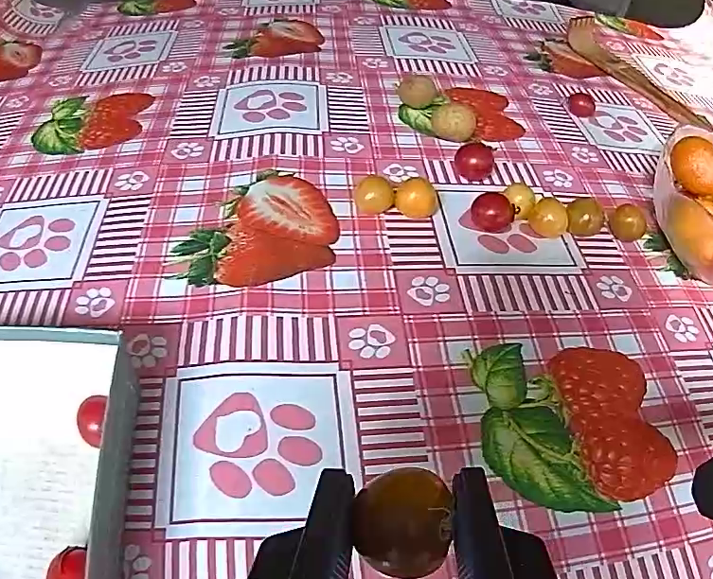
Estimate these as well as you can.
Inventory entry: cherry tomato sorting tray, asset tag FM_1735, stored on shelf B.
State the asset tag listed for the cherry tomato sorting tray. FM_1735
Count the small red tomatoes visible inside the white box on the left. Two
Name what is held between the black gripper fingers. A dark brown cherry tomato
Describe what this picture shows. A black gripper holds a dark, round tomato above a pink and white tablecloth printed with fruit and paw prints, with more small red and yellow tomatoes scattered around and a white box on the left.
Point (79, 258) or the dark yellow-brown cherry tomato at (403, 524): which one is nearer the camera? The dark yellow-brown cherry tomato at (403, 524)
